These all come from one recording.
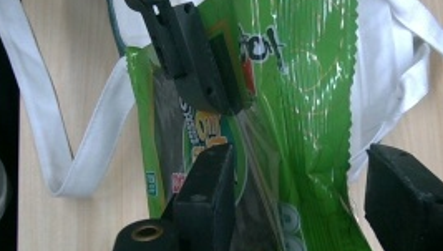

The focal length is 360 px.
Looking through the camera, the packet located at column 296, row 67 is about 9.3 cm away.
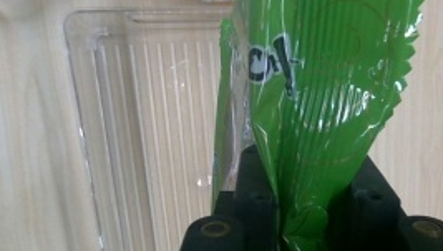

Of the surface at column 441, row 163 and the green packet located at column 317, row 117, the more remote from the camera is the surface at column 441, row 163.
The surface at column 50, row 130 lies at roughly 29.4 cm from the camera.
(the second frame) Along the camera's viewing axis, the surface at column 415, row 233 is 6.6 cm out.
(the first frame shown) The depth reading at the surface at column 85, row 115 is 33.1 cm.
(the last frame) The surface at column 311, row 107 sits 7.5 cm from the camera.
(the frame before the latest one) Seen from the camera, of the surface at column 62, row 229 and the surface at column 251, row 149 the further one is the surface at column 62, row 229.
